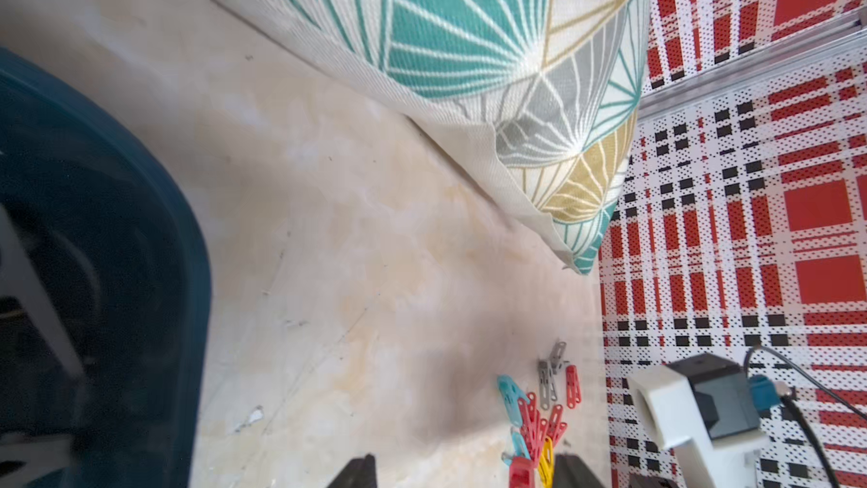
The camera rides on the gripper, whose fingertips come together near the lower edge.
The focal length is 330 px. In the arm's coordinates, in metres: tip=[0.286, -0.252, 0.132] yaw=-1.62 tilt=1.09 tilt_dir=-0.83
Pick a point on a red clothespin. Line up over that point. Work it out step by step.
Red clothespin: at (572, 381)
Spot straight below the gripper: (272, 427)
Offset right in the image ≈ 0.411 m
Offset up in the image ≈ 0.003 m
Image right, in the arm's axes = (cos(yaw), sin(yaw)) = (cos(-1.62), sin(-1.62)) = (-0.049, -0.999)
Image up, in the arm's axes = (-sin(yaw), cos(yaw)) = (0.999, -0.049)
Move = offset right * image right + offset up * image up = 0.411 * (-0.049, -0.999) + 0.003 * (0.999, -0.049) = (-0.017, -0.411) m
Target = tip + move = (0.286, -0.252) + (-0.017, -0.411) = (0.269, -0.663) m
Length of the move = sqrt((-0.017)^2 + (-0.411)^2) = 0.411 m
Already lined up (within 0.02 m)? 0.411 >= 0.02, so no
